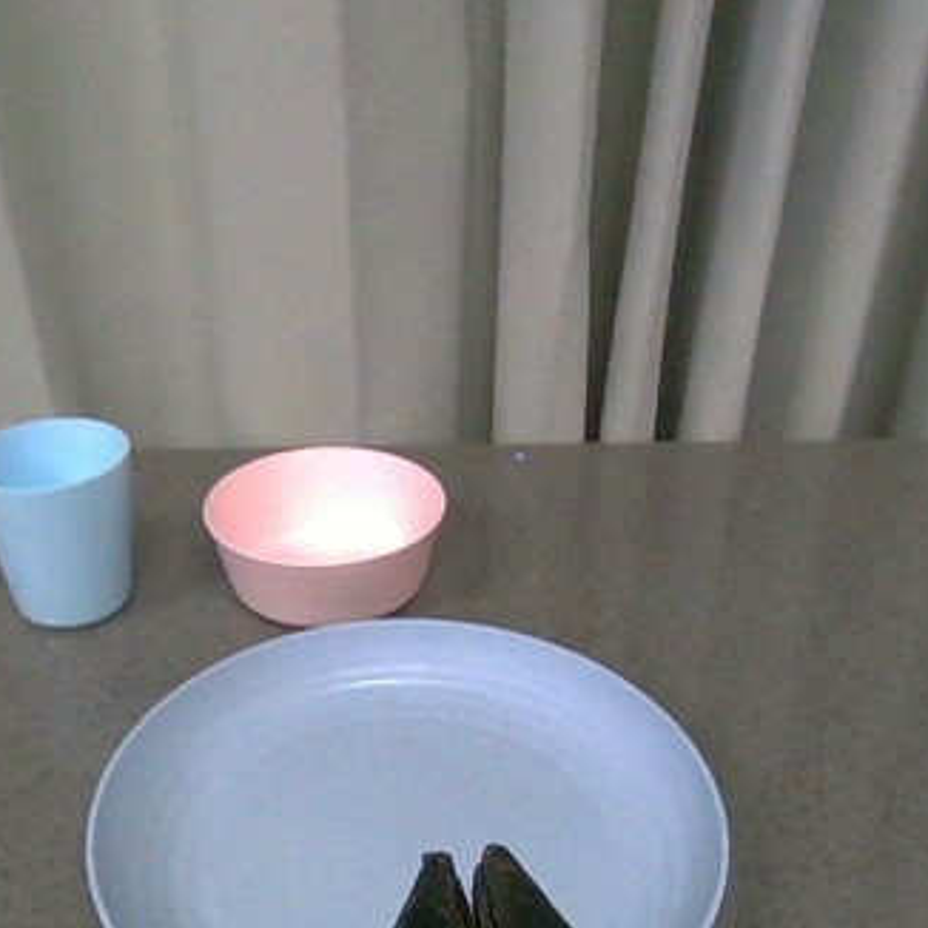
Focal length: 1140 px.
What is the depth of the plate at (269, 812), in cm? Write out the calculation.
True size ≈ 21.8 cm
Edge pixels: (95, 898), (708, 770)
Apparent size = sqrt((708 - 95)^2 + (898 - 770)^2) = 626 px
Depth = focal length * true size / apparent size = 1140 * 21.8 / 626 = 39.7 cm
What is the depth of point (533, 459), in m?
0.697
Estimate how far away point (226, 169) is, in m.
0.618
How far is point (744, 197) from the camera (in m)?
0.619
